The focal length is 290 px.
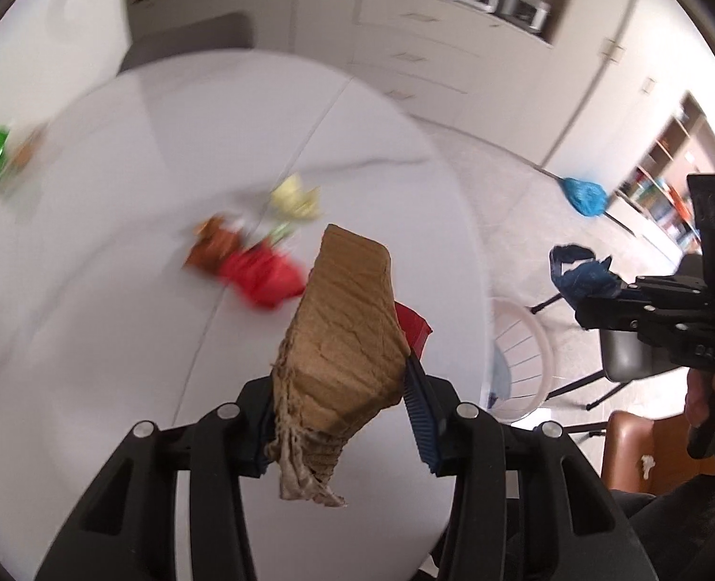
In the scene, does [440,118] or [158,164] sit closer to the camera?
[158,164]

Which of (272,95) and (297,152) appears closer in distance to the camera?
(297,152)

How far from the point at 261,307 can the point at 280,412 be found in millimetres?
166

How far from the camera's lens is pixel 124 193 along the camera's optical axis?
267 mm

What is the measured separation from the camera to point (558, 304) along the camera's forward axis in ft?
4.126

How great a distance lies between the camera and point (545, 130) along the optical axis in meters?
1.514

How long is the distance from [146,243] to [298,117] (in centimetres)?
27.8

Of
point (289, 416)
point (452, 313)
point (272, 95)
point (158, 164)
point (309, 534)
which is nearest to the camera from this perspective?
point (289, 416)

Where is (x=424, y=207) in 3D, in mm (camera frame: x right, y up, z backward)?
(77, 94, -318)

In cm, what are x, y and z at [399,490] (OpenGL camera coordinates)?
(3.4, -15.4, -18.6)

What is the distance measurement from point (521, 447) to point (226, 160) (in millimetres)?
380

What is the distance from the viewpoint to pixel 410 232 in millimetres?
297

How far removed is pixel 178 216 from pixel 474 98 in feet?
6.473

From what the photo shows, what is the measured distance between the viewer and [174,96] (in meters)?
0.382

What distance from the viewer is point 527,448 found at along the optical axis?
2.53 inches

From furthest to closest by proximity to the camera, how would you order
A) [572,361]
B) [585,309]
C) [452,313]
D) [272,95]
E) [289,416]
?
[572,361] → [272,95] → [452,313] → [585,309] → [289,416]

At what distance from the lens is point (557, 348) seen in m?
1.140

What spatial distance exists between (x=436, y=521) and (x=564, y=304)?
1.506 m

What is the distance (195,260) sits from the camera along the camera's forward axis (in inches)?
8.97

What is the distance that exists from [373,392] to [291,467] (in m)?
0.038

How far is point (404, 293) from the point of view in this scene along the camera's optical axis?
10.36 inches

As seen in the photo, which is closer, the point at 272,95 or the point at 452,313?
the point at 452,313

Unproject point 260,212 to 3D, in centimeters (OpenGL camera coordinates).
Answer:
(-9.9, 8.0, -28.0)
